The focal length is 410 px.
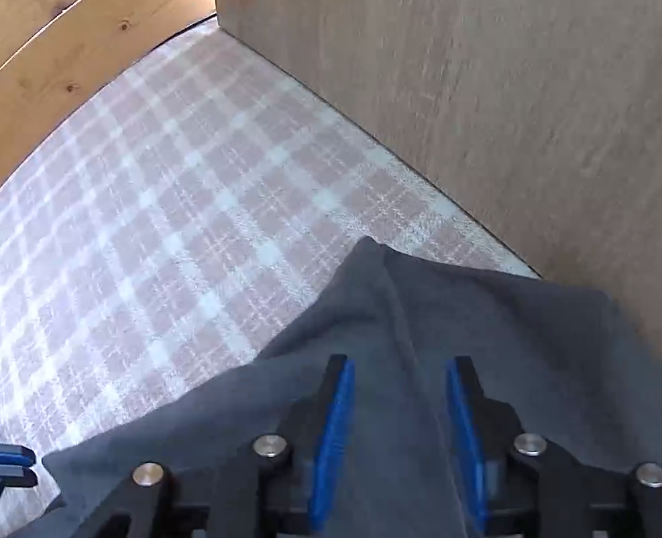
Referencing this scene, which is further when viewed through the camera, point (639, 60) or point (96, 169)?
point (96, 169)

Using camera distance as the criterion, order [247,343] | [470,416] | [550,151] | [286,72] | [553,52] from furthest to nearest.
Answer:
1. [286,72]
2. [247,343]
3. [550,151]
4. [553,52]
5. [470,416]

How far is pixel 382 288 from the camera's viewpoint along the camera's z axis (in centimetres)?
19.5

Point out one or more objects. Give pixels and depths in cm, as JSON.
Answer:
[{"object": "wooden board", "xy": [599, 47], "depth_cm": 9.4}]

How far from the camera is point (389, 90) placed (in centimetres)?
20.2

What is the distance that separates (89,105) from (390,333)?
14.25 inches

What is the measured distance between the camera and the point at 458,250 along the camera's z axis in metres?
0.202

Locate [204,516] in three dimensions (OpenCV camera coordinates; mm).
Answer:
(-27, 48, 68)

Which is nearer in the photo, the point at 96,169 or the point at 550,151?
the point at 550,151

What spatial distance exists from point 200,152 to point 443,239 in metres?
0.172

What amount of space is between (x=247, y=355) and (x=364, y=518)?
0.097m

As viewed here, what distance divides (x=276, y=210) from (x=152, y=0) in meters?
0.290

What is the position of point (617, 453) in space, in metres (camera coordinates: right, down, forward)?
(0.122, 0.084, 0.137)

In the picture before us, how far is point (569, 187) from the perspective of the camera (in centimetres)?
14.1

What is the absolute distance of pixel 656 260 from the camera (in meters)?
0.121

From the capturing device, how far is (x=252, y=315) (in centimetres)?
21.1

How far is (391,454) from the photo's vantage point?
0.164 metres

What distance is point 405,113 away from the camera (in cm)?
20.2
